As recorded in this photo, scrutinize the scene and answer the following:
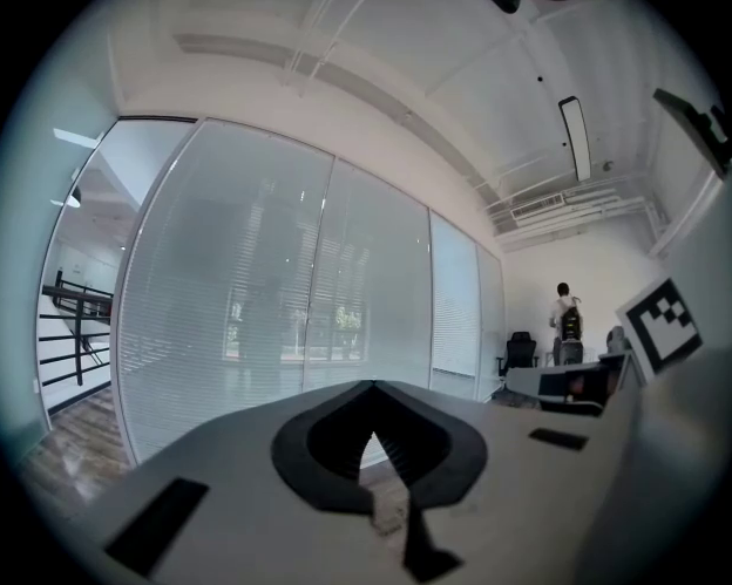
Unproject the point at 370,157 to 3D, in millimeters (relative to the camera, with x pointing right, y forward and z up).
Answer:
(34, 1482, 1321)

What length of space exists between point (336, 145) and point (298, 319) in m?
1.500

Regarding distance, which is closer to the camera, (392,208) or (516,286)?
(392,208)

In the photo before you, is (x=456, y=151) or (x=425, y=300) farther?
(x=456, y=151)

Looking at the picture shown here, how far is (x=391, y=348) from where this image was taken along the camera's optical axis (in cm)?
135.0

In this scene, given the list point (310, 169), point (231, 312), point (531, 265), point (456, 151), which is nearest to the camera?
point (231, 312)

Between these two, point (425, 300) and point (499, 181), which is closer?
point (425, 300)

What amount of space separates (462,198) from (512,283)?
1.891 meters

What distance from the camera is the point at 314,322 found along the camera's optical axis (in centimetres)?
108.3

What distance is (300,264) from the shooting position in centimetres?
108.4

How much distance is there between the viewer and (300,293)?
106.2 cm

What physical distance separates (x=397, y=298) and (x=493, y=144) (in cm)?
261.7

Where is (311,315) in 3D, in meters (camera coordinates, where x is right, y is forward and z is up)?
(-0.342, 1.080, -0.147)

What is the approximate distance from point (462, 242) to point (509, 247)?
1.789 meters

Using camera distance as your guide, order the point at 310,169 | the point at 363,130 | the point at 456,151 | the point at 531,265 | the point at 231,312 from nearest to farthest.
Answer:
the point at 231,312
the point at 310,169
the point at 363,130
the point at 456,151
the point at 531,265

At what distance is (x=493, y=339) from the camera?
235.2 centimetres

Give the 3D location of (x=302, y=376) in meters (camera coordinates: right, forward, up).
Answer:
(-0.395, 1.000, -0.520)

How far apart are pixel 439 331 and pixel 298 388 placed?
1.351 meters

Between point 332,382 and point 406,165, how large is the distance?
7.433 ft

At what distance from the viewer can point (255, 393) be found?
0.850 m

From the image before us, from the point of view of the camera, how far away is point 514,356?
2.392m

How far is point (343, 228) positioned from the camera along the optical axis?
4.160 feet

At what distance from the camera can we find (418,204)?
174.8 cm
